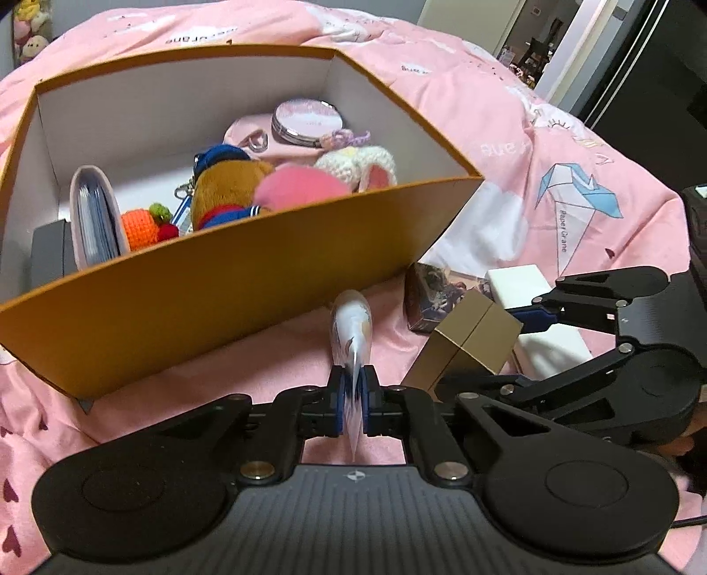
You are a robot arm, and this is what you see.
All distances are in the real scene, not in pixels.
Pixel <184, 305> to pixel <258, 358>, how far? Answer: around 3.2 inches
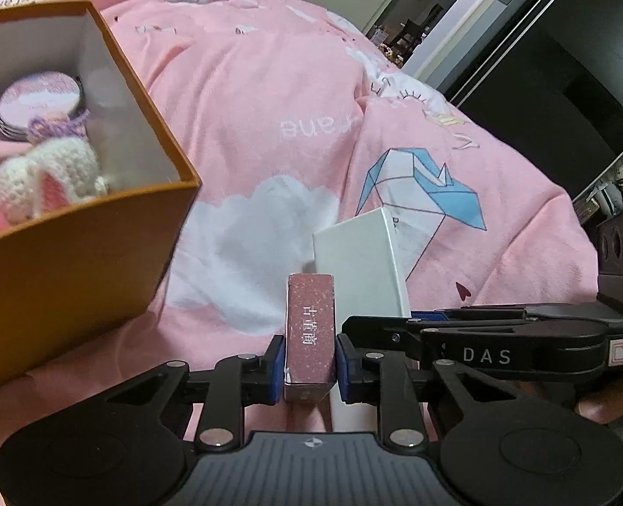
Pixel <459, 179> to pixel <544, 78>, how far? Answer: around 71.4 inches
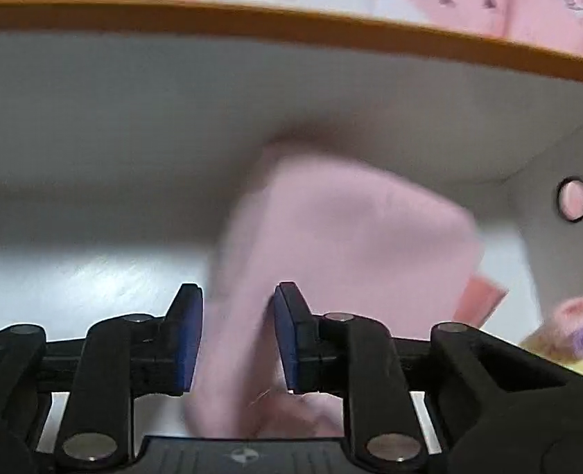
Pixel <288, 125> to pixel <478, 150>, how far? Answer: around 4.0 inches
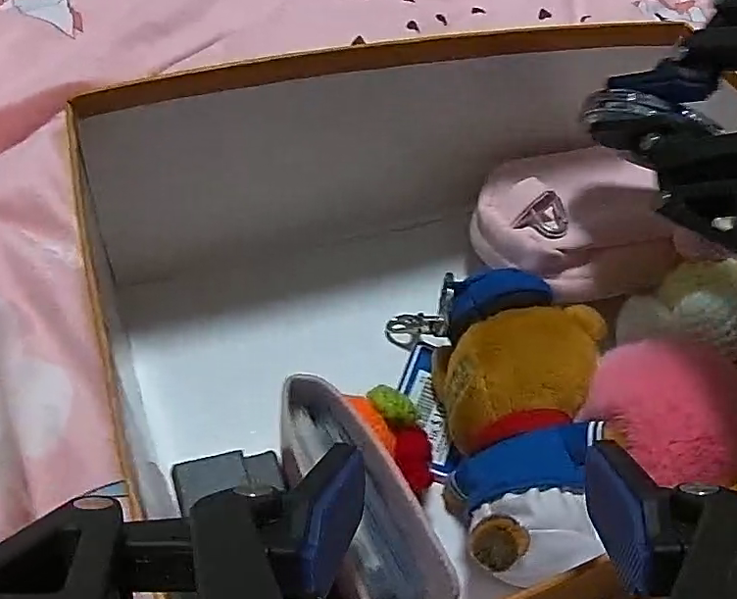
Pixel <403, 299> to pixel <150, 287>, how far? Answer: around 4.9 inches
